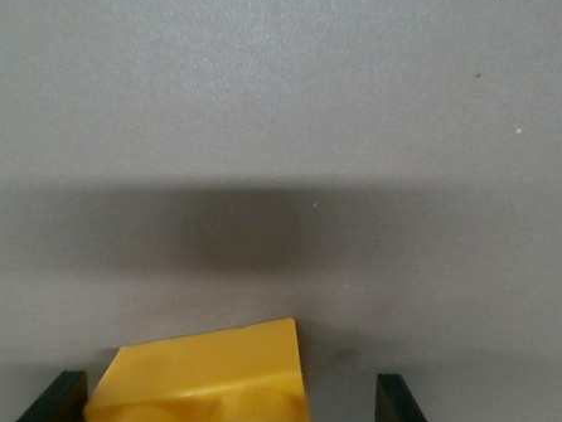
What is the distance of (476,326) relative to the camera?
0.17 metres

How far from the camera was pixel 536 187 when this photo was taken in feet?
0.55

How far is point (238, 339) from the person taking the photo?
0.16 m

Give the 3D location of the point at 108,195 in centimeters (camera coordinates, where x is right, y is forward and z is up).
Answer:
(-5.7, 15.9, 0.5)

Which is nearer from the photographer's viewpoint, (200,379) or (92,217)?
(200,379)

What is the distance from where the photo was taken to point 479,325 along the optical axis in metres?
0.17

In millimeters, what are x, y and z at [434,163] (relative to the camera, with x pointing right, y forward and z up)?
(50, 163, 16)

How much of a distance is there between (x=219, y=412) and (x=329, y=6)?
0.12m

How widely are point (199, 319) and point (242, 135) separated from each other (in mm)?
64

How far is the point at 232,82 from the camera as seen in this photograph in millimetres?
154

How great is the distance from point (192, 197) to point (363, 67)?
0.228ft

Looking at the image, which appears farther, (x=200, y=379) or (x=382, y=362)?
(x=382, y=362)

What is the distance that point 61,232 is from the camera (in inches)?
6.30

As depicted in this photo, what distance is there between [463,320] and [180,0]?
0.14 metres

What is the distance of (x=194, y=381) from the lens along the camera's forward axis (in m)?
0.14

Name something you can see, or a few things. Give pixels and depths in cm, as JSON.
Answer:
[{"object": "yellow block", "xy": [204, 421], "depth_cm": 13.4}]

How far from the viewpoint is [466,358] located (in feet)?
0.58
